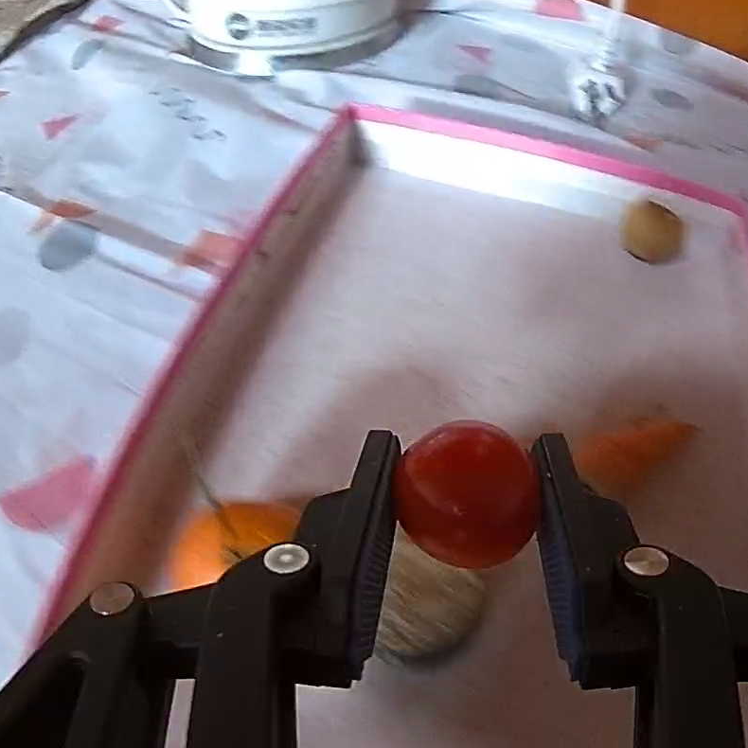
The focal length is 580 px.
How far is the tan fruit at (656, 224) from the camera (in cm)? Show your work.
Actual span ≈ 2.6 cm
Edges: (640, 261), (665, 204)
Span in pixels = √((665 - 640)² + (261 - 204)²) = 62 px
Depth = focal length × actual span / span in pixels = 580 × 2.6 / 62 = 24.3 cm
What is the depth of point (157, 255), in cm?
21.5
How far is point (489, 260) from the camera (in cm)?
23.2
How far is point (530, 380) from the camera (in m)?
0.196
